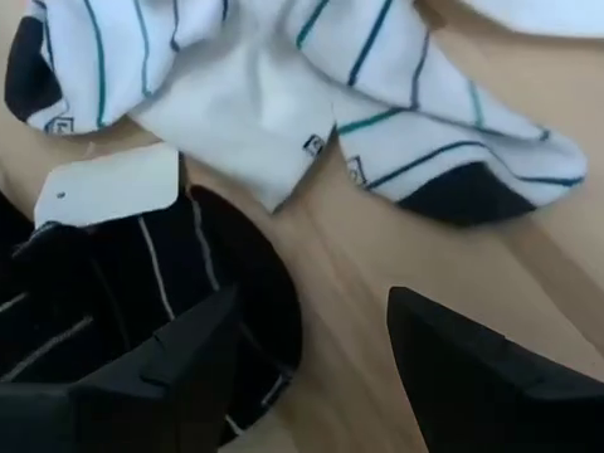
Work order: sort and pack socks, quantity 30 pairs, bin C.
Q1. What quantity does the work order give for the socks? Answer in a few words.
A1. 30 pairs

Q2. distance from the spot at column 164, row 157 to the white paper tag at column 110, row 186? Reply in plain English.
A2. About 0.8in, straight-line.

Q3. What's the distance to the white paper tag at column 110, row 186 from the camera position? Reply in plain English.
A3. Maybe 5.5in.

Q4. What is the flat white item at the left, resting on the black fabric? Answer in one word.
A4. Tag

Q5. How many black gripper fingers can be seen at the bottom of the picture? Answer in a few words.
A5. Two gripper fingers

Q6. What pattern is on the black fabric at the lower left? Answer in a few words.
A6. Thin light stripes

